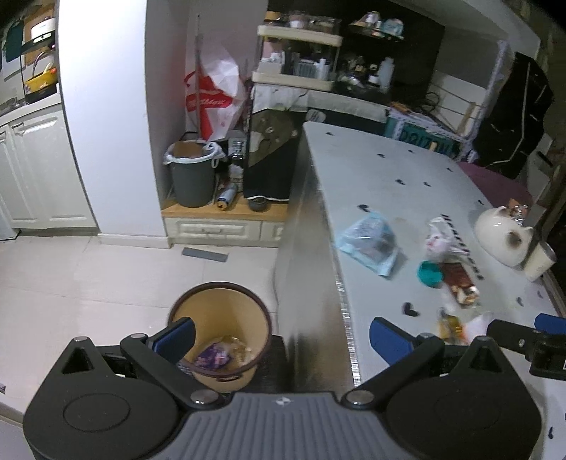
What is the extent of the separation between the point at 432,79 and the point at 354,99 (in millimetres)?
693

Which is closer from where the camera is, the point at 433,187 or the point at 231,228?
the point at 433,187

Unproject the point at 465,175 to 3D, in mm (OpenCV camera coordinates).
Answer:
(753, -344, 864)

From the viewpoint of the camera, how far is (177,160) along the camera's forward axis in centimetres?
101.7

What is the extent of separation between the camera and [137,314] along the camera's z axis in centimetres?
107.4

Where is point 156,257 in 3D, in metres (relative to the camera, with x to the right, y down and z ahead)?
(-0.675, -0.007, 1.301)

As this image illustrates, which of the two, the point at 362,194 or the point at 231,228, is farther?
the point at 231,228

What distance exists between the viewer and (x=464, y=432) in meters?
0.04

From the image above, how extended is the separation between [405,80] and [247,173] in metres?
1.04

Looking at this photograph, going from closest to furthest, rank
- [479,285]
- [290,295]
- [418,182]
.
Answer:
1. [479,285]
2. [418,182]
3. [290,295]

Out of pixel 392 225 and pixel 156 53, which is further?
pixel 156 53

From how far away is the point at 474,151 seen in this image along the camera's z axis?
3.126 feet

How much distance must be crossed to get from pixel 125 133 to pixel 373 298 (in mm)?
1080

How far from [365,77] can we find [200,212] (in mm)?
992

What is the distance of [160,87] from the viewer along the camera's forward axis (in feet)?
2.83

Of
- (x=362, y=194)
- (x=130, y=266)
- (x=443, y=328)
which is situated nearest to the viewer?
(x=443, y=328)

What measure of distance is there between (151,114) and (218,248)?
0.78m

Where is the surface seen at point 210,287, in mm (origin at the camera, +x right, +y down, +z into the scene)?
(-184, 72, 651)

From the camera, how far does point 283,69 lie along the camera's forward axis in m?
0.84

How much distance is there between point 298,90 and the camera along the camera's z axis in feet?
2.95

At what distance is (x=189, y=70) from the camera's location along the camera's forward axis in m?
1.10

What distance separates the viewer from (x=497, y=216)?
49.4cm

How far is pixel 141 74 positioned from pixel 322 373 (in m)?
1.09
